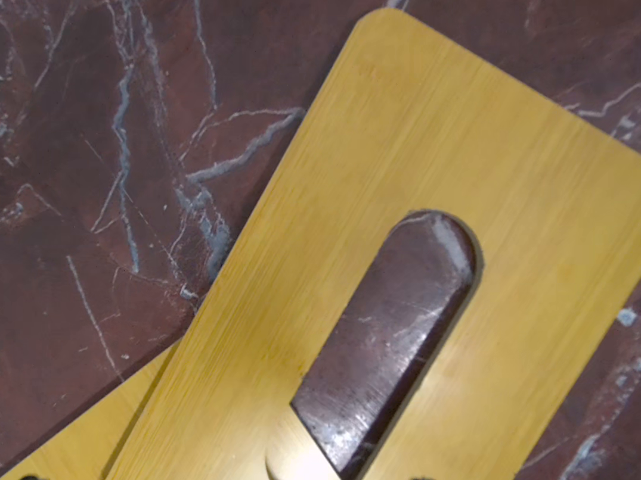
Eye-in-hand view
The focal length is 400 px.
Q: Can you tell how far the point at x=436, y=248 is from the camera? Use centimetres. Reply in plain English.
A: From the viewpoint of this photo, the point at x=436, y=248 is 16 cm away.
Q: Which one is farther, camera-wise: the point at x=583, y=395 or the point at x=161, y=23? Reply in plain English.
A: Between the point at x=583, y=395 and the point at x=161, y=23, the one lying at greater depth is the point at x=583, y=395.
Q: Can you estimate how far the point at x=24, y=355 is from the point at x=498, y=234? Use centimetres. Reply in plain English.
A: The distance from the point at x=498, y=234 to the point at x=24, y=355 is 19 cm.
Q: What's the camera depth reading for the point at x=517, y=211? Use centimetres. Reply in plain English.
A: The distance between the lens and the point at x=517, y=211 is 16 cm.
